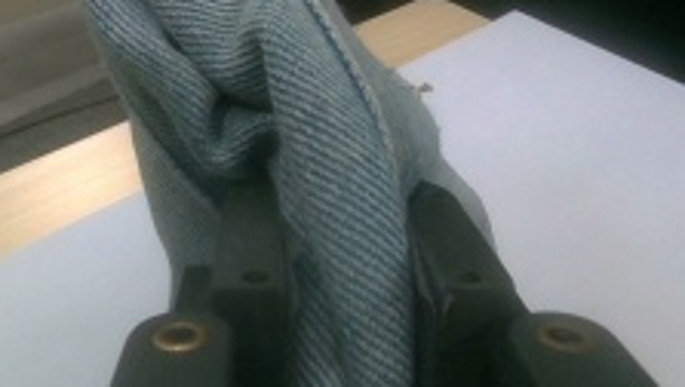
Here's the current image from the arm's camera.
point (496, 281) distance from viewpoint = 8.1 cm
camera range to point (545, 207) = 46.4 cm
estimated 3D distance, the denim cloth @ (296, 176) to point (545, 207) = 39.9 cm
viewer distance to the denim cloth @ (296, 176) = 9.1 cm
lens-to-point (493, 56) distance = 60.8 cm
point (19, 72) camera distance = 155.1 cm
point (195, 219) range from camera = 11.1 cm
